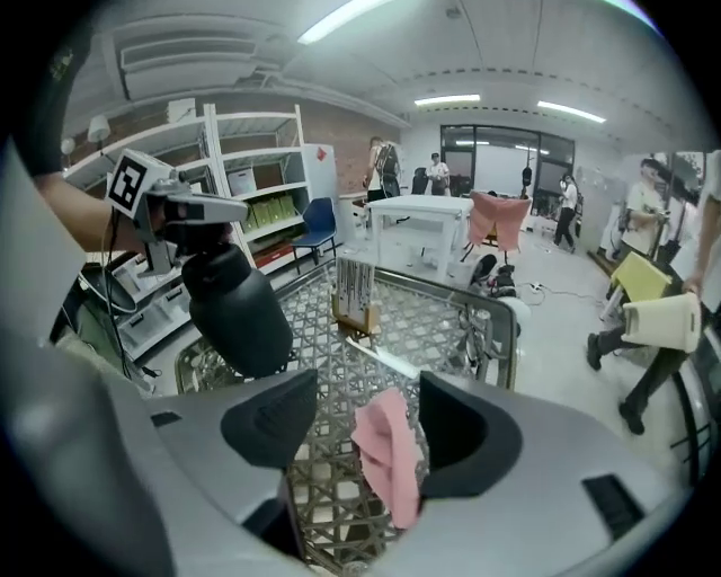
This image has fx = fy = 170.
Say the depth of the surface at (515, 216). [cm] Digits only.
125.0
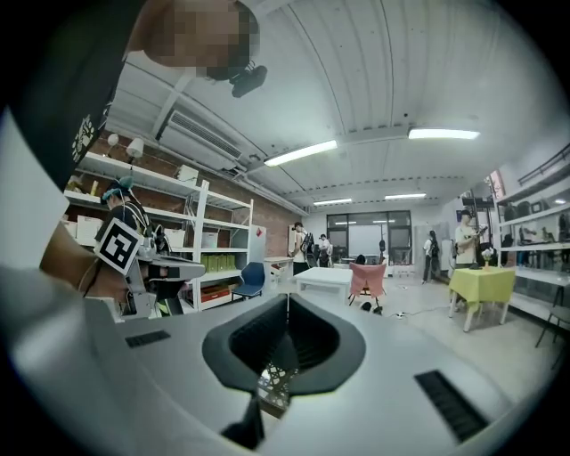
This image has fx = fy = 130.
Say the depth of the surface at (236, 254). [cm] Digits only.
251.3
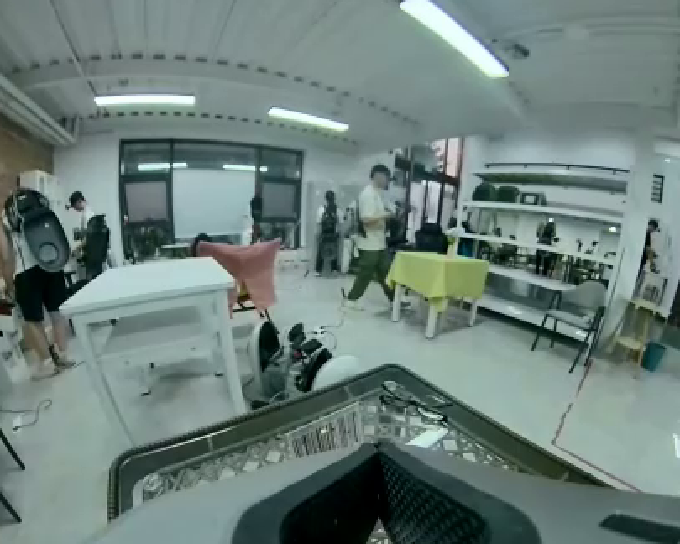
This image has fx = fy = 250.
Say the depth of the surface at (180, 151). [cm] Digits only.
418.1
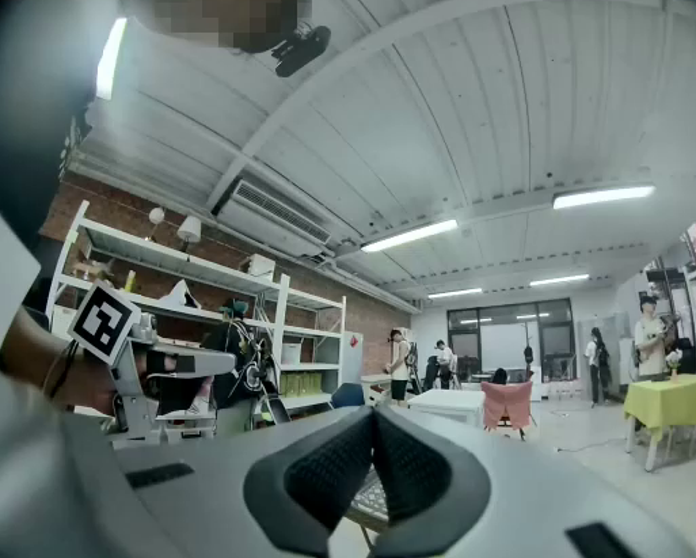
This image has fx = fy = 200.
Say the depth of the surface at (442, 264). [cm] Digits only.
358.6
